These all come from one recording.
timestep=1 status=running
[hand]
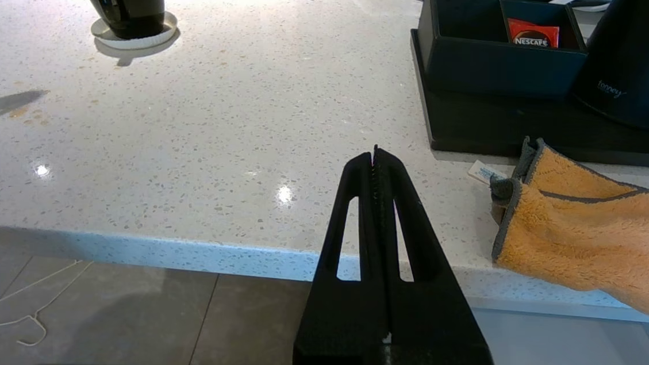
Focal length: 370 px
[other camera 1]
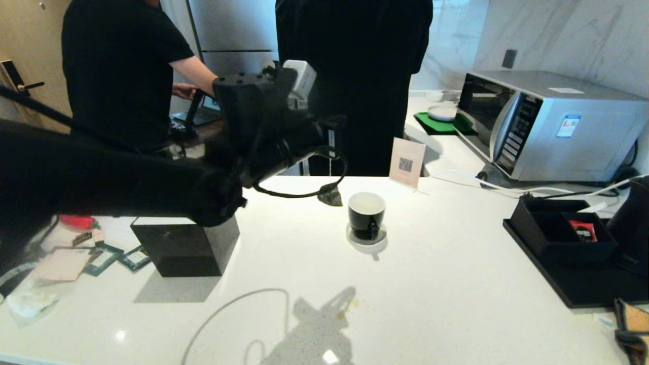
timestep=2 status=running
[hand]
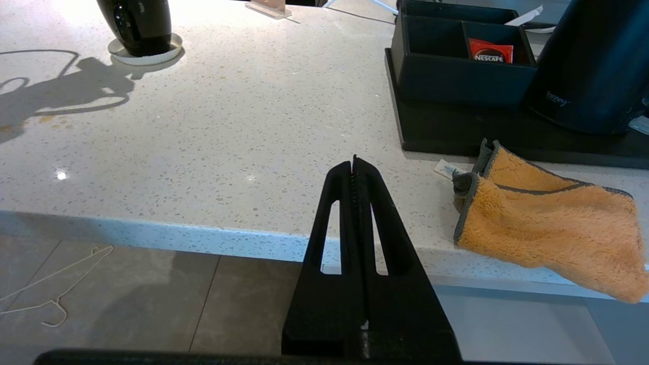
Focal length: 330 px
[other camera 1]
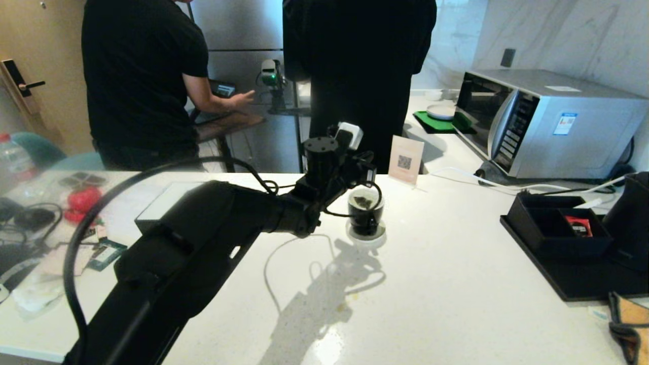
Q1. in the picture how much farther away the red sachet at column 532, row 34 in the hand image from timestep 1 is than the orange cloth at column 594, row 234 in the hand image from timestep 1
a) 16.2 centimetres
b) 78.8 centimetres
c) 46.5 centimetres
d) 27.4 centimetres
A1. a)

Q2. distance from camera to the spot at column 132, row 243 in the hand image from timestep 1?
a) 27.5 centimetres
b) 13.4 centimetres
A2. a)

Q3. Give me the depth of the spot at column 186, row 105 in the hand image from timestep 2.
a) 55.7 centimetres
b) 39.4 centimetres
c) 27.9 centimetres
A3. b)

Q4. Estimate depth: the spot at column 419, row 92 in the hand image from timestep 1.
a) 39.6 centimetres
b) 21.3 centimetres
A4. a)

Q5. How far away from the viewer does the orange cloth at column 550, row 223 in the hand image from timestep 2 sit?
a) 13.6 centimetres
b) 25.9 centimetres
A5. b)

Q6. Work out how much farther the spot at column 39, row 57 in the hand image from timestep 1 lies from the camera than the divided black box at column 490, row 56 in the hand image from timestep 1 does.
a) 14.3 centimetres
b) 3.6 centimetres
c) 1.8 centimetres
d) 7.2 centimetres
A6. d)

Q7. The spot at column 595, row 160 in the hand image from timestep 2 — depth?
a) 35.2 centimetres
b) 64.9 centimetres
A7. a)

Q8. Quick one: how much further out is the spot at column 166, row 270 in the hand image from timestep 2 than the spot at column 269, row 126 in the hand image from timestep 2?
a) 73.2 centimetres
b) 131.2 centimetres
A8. a)

